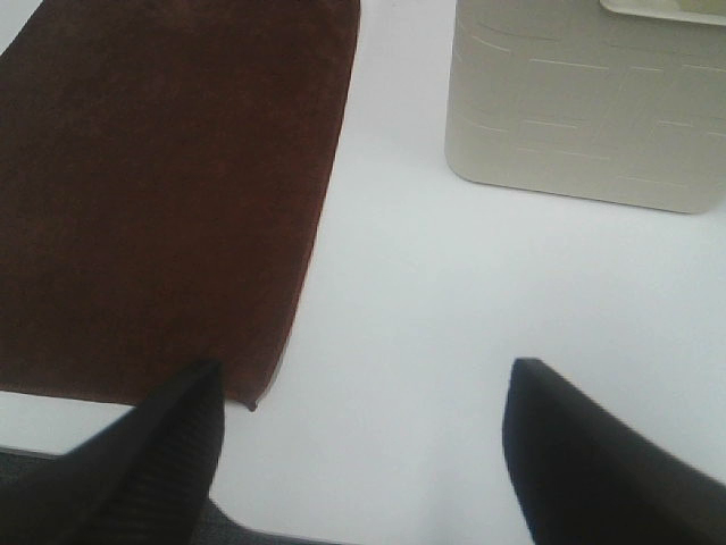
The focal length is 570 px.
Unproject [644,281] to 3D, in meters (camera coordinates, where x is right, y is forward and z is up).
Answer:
(0.200, 0.407, -0.006)

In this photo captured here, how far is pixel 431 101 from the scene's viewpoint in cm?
50.0

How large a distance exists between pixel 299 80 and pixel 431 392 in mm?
305

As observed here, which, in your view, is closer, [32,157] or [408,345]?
[408,345]

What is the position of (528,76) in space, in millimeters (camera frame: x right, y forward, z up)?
(102, 348, 121)

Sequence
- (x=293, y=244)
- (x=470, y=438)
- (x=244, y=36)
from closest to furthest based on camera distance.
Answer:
(x=470, y=438), (x=293, y=244), (x=244, y=36)

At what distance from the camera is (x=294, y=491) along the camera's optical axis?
0.333m

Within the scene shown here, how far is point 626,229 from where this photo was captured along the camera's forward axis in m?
0.430

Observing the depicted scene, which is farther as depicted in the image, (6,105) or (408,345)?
(6,105)

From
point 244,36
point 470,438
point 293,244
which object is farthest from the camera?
point 244,36

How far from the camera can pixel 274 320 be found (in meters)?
0.384

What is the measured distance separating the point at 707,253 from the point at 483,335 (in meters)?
0.183

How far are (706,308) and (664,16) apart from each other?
20.4cm

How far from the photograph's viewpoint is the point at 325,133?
476 millimetres

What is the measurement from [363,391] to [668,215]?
273 mm

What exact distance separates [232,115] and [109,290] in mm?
182

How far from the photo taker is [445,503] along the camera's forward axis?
32.9 centimetres

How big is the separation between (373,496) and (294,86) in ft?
1.138

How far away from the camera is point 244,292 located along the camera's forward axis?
15.51 inches

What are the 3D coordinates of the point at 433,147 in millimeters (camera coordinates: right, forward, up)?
(59, 473, 105)

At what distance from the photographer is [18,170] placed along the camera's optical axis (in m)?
0.446

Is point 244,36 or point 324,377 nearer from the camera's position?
point 324,377

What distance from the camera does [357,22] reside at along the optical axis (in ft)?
1.815
